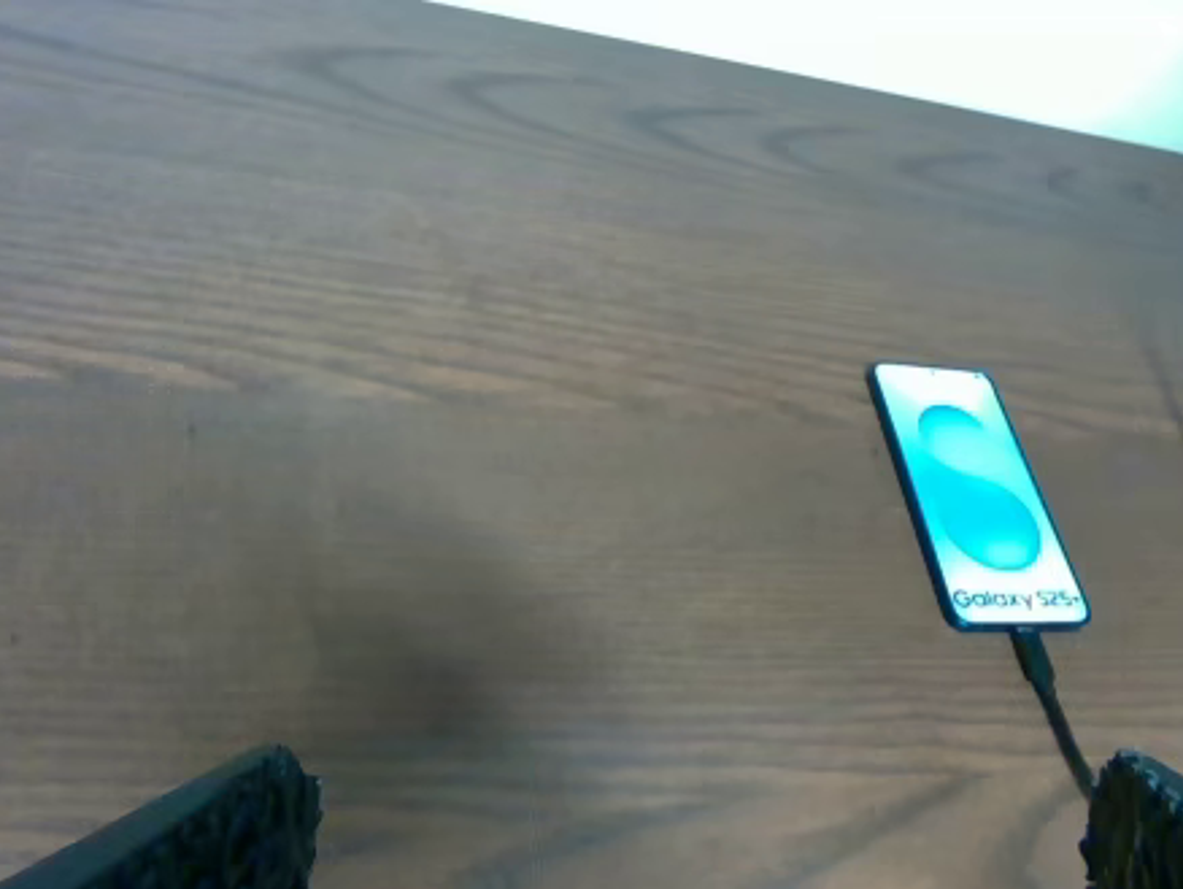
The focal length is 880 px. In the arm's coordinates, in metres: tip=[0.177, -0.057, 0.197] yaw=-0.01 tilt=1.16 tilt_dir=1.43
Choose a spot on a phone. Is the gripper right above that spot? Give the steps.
Phone: at (1006, 579)
Spot straight below the gripper: below the picture
Offset right in the picture ≈ 0.199 m
Offset up in the picture ≈ 0.188 m
Picture right, in the arm's axes = (cos(yaw), sin(yaw)) = (cos(-0.01), sin(-0.01)) = (1.000, -0.010)
Picture up, in the arm's axes = (-sin(yaw), cos(yaw)) = (0.010, 1.000)
Move = offset right * picture right + offset up * picture up = 0.199 * (1.000, -0.010) + 0.188 * (0.010, 1.000) = (0.201, 0.186) m
Target = tip + move = (0.177, -0.057) + (0.201, 0.186) = (0.378, 0.129) m
Distance to move = sqrt(0.201^2 + 0.186^2) = 0.274 m
Lined up (within 0.02 m)? 0.274 >= 0.02, so no
